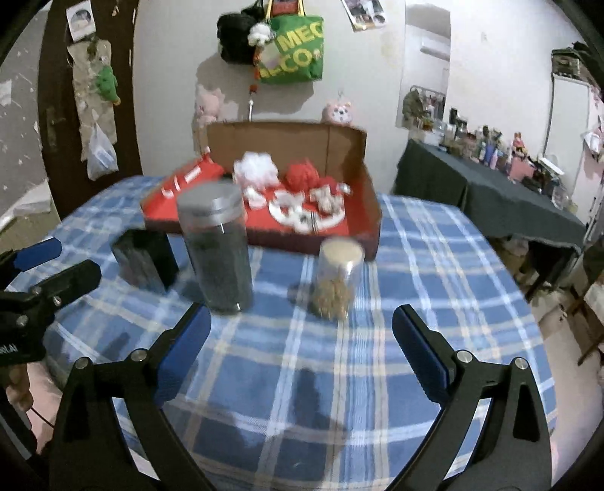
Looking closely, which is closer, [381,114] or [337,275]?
[337,275]

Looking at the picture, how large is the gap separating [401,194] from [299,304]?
120.3 cm

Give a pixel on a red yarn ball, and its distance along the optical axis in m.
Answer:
[303, 171], 0.438 m

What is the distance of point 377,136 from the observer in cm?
118.1

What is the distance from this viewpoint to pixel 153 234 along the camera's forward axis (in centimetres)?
22.6

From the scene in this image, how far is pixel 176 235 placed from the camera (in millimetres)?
314

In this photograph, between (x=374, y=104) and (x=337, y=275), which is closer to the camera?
(x=337, y=275)

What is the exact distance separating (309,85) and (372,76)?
1.154ft

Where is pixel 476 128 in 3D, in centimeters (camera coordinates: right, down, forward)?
(110.2, -70.2, 101.4)

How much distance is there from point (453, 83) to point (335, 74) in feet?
2.334

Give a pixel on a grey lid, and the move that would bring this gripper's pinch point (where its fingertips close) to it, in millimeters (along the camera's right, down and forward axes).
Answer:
(210,198), offset (-70, -69, 38)

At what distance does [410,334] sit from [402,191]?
1.308 metres

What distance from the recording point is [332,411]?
15.0 cm

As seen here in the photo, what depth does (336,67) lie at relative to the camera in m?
0.982

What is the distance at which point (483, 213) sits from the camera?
2.121ft

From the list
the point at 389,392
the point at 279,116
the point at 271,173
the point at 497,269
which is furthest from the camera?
the point at 279,116

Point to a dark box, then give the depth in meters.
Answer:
(145,261), 0.213 meters

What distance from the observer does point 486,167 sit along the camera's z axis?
886mm

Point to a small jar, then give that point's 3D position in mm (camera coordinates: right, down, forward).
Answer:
(335, 280), at (31, 34, 200)

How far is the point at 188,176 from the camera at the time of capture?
432 millimetres

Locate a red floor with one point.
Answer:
(264,222)

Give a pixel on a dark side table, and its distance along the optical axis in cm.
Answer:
[490,196], 61.0 cm

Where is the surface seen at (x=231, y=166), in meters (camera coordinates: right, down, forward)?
(-0.161, -0.175, 0.514)
